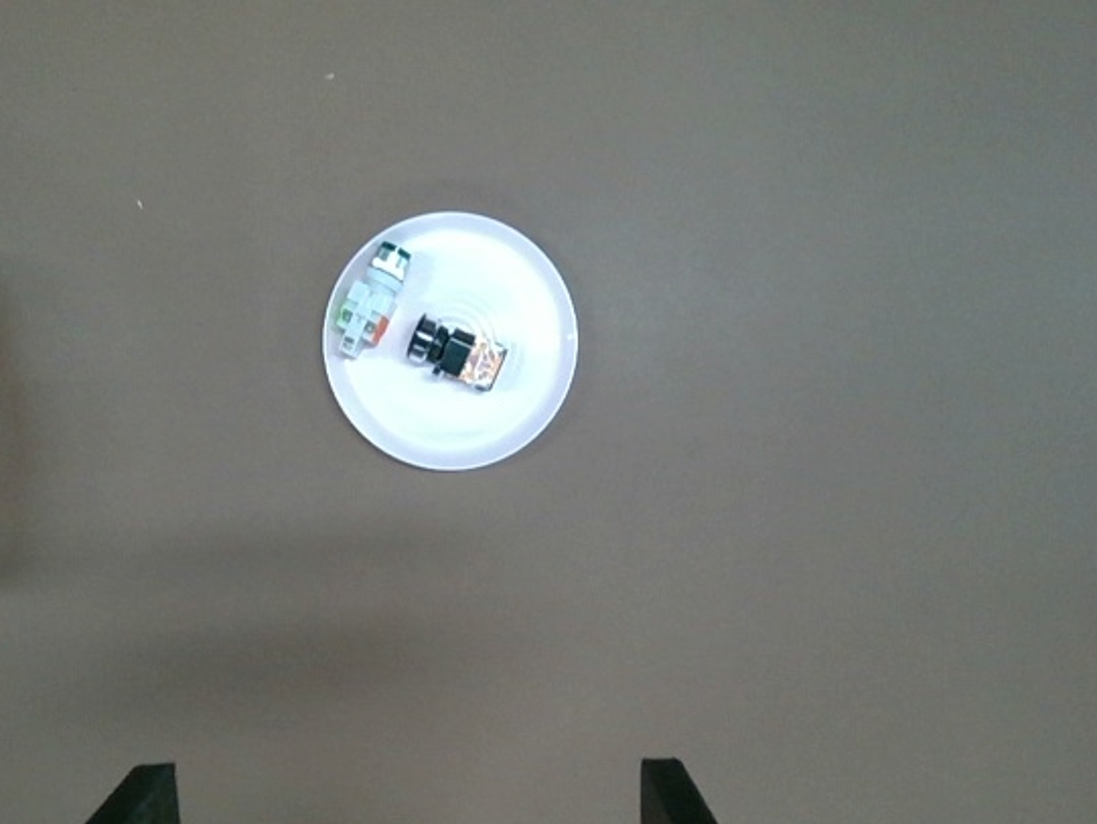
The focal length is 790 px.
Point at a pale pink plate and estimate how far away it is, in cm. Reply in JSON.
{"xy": [505, 417], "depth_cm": 58.9}
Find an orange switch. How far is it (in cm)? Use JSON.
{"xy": [457, 350], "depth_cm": 55.9}
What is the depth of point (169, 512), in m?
0.60
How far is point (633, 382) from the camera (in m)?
0.59
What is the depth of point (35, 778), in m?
0.62
